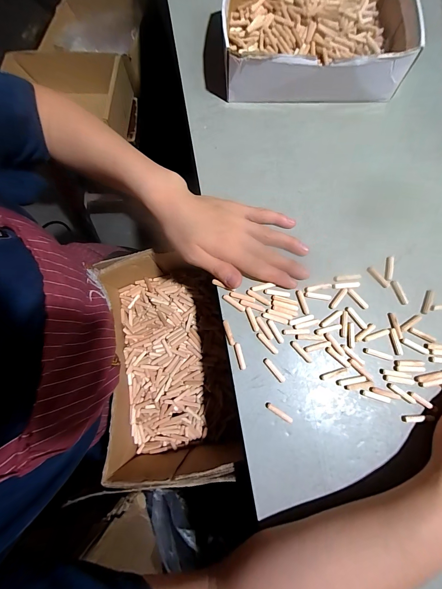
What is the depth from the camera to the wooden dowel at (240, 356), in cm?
30.0
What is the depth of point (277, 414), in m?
0.284
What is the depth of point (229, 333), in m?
0.304
